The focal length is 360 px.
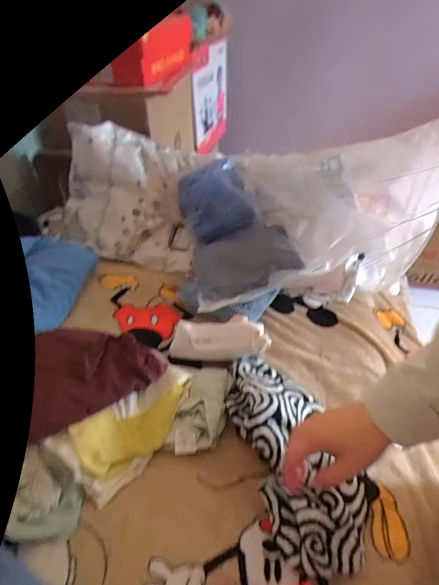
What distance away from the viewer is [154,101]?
3.536 feet

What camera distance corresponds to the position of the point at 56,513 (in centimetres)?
46.4

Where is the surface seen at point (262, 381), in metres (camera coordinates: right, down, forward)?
(0.063, 0.132, 0.536)

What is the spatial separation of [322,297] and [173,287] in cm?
30.6

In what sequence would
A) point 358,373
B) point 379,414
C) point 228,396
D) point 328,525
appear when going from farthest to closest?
1. point 358,373
2. point 228,396
3. point 328,525
4. point 379,414

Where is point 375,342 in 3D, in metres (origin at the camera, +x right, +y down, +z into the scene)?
(0.283, 0.091, 0.660)

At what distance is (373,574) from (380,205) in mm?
639

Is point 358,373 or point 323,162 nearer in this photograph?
point 358,373

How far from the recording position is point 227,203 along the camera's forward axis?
74.4 cm

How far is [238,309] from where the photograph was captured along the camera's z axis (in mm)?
679

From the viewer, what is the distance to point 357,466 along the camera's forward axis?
1.106 feet

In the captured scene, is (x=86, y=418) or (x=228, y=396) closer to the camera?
(x=86, y=418)

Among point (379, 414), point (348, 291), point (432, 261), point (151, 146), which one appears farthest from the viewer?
point (432, 261)

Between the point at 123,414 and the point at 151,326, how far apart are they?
8.09 inches

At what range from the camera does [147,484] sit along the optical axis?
0.486 meters

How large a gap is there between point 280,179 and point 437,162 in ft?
0.972

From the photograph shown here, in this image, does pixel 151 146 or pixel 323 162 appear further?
pixel 151 146

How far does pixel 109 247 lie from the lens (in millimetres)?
812

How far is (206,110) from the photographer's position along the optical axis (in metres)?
1.355

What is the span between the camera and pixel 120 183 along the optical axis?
32.98 inches

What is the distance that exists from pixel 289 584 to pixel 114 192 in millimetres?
771

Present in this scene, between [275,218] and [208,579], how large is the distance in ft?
1.915

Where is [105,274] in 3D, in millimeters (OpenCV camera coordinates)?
(-249, -39, 794)
